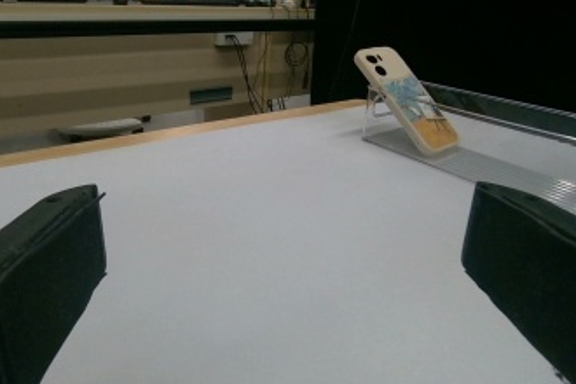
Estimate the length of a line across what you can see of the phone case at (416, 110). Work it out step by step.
Actual size ≈ 16.4 cm
Edges: (370, 49), (444, 148)
Size in pixels = √((444 − 370)² + (148 − 49)²) = 124 px
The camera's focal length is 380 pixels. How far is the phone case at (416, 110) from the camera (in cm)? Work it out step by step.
Depth = focal length × actual size ÷ size in pixels = 380 × 16.4 ÷ 124 = 50.3 cm
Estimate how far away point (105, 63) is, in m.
1.40
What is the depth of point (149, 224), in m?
0.32
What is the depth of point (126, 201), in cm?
34.7
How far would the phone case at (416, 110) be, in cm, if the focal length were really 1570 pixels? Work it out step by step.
Depth = focal length × actual size ÷ size in pixels = 1570 × 16.4 ÷ 124 = 207.6 cm
